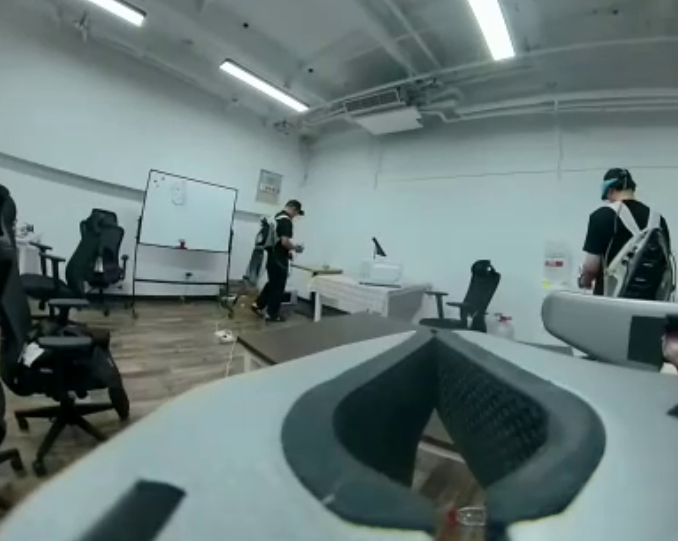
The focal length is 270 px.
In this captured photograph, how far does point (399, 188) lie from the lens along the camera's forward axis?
3.592 m

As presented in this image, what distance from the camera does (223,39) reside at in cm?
231.2

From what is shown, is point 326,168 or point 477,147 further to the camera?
point 326,168

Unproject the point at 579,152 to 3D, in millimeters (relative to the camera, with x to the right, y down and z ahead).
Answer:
(2546, -1168, 1886)

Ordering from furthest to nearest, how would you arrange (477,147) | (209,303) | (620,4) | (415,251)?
(209,303)
(415,251)
(477,147)
(620,4)

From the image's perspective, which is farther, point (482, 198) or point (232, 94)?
point (232, 94)

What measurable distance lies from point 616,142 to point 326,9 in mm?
3501

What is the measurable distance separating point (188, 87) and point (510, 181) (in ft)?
15.106

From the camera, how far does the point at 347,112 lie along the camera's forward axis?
10.404 feet

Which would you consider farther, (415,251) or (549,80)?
(415,251)

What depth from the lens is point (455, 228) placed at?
3.011 metres

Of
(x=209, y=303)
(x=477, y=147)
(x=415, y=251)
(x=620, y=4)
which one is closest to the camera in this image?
(x=620, y=4)

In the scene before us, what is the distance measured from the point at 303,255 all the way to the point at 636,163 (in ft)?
16.661

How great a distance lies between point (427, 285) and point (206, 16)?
4004 mm

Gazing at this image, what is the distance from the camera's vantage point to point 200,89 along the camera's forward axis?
3.407m

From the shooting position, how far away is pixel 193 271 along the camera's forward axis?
4085 mm

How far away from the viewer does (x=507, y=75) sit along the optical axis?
193.7 cm

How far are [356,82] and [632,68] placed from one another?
11.731ft

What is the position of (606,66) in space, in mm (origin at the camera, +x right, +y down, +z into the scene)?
(2721, -2068, 1295)

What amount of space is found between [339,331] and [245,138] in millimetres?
3988

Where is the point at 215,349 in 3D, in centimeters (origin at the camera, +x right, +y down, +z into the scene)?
(-123.5, 79.9, 277.7)

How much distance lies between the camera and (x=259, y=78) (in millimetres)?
2525

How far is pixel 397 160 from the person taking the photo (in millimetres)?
3603
